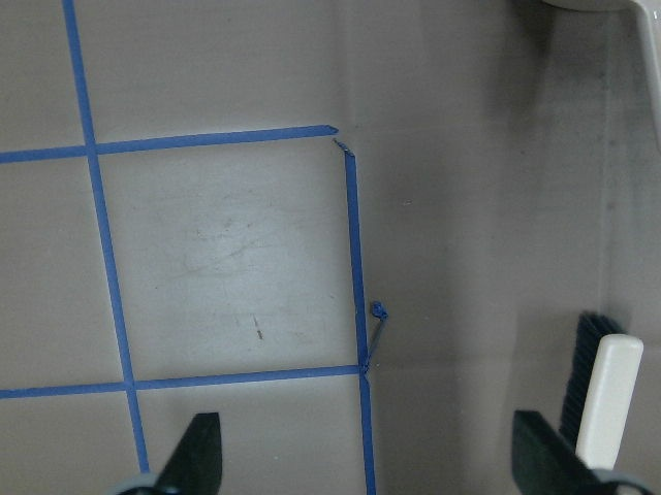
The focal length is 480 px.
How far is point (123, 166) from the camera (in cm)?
45.2
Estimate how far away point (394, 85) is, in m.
0.44
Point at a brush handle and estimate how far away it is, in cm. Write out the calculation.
Location: (621, 351)
Edges: (587, 396), (628, 406)
Apparent span = sqrt((628 - 587)^2 + (406 - 396)^2) = 42 px
Real span ≈ 3.8 cm
Depth = focal length * real span / apparent span = 480 * 3.8 / 42 = 43.4 cm
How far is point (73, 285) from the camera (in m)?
0.47
